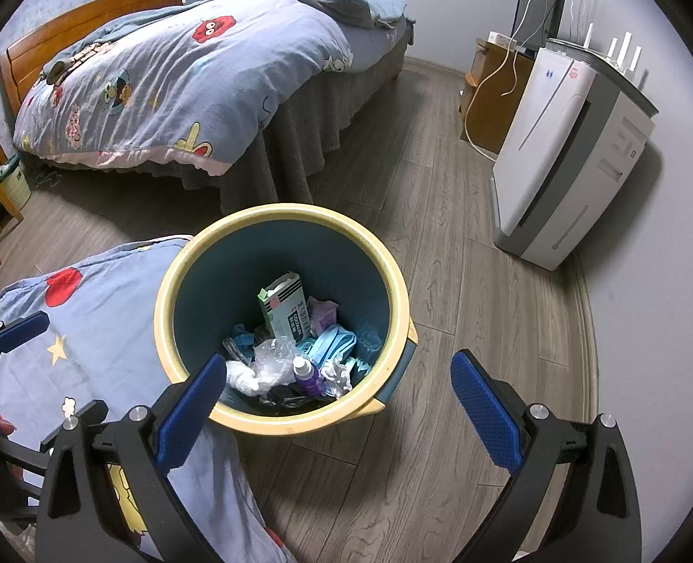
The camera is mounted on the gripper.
Which sits further from the lens, the green carton seen at column 285, row 309 or the white cap seen at column 302, row 365? Answer in a sentence. Answer: Comparing how far the white cap seen at column 302, row 365 and the green carton seen at column 285, row 309 are from the camera, the farther is the green carton.
Which sits further from the lens, the point at column 177, row 446 or the bed seen at column 182, row 84? Answer in a sentence. Answer: Comparing how far the bed seen at column 182, row 84 and the point at column 177, row 446 are from the camera, the farther is the bed seen at column 182, row 84.
Which sits further from the lens, the wooden cabinet seen at column 492, row 102 or the wood-plank floor seen at column 455, row 308? Answer in a sentence. Answer: Comparing how far the wood-plank floor seen at column 455, row 308 and the wooden cabinet seen at column 492, row 102 are from the camera, the farther is the wooden cabinet.
Which sits further from the lens, the white air purifier seen at column 564, row 162 or the point at column 159, row 330? Answer in a sentence. Answer: Comparing how far the point at column 159, row 330 and the white air purifier seen at column 564, row 162 are from the camera, the farther is the white air purifier seen at column 564, row 162.
Which sits further from the lens, the point at column 197, row 193 or the point at column 260, row 190? Answer in a sentence. Answer: Comparing how far the point at column 260, row 190 and the point at column 197, row 193 are from the camera, the farther is the point at column 197, row 193.
Which sits further from the lens, the point at column 553, row 372 or the blue face mask seen at column 330, row 343? Answer in a sentence. Answer: Comparing how far the blue face mask seen at column 330, row 343 and the point at column 553, row 372 are from the camera, the farther is the point at column 553, row 372.
What is the depth value of the point at column 370, row 134? No need to be exact. Answer in a sentence. Answer: The point at column 370, row 134 is at a depth of 99 cm.
The white air purifier seen at column 564, row 162 to the green carton seen at column 285, row 309, how far? No need to be exact. Answer in a sentence. Answer: A straight line from the white air purifier seen at column 564, row 162 to the green carton seen at column 285, row 309 would be 66 cm long.
